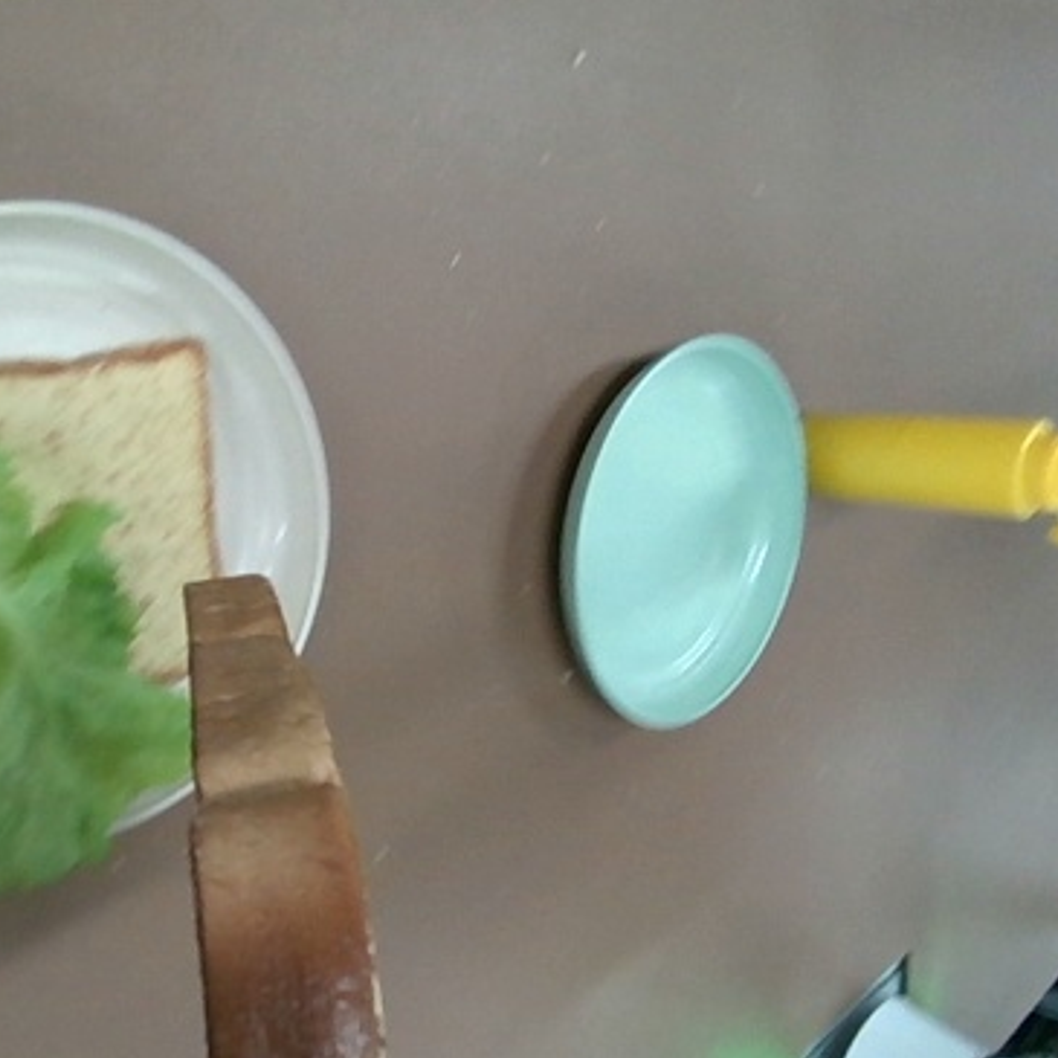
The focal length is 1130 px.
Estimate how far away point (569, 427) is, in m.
0.54
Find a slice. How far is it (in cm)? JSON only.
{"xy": [111, 427], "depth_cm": 36.3}
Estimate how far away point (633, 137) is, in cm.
52.6
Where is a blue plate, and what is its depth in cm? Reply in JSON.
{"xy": [691, 494], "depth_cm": 60.5}
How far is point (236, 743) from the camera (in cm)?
14.9
